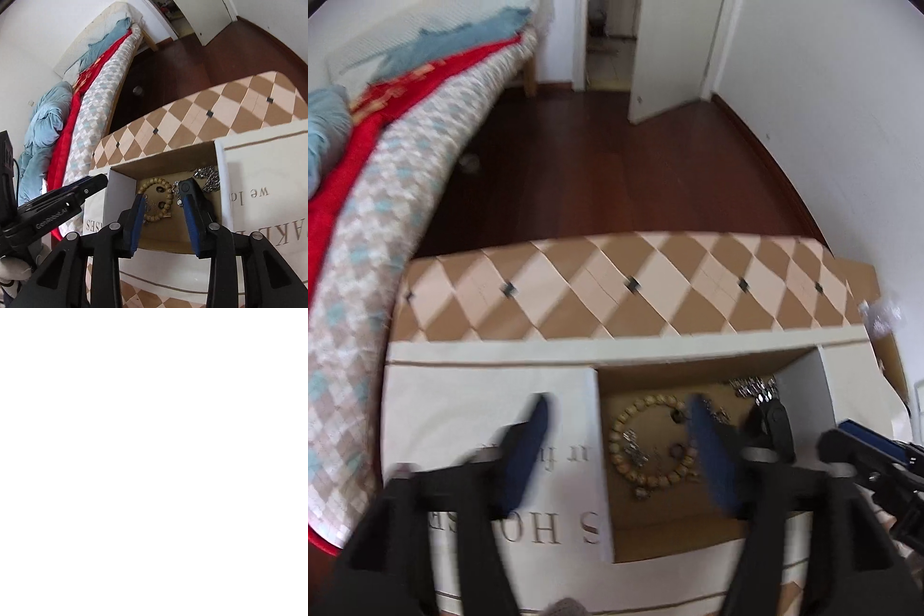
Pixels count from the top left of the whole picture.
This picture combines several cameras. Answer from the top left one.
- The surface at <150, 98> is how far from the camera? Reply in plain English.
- I'd say 1178 mm.
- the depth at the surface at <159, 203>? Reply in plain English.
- Its depth is about 235 mm.
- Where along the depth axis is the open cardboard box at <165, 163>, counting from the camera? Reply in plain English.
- The open cardboard box at <165, 163> sits about 211 mm away.
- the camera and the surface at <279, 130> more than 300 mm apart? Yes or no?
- no
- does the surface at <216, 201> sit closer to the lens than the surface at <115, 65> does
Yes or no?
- yes
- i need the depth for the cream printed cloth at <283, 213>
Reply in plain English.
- Roughly 120 mm from the viewpoint.
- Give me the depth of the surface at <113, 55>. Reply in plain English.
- I'd say 871 mm.
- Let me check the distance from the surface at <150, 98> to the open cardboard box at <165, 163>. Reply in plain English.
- About 1085 mm.
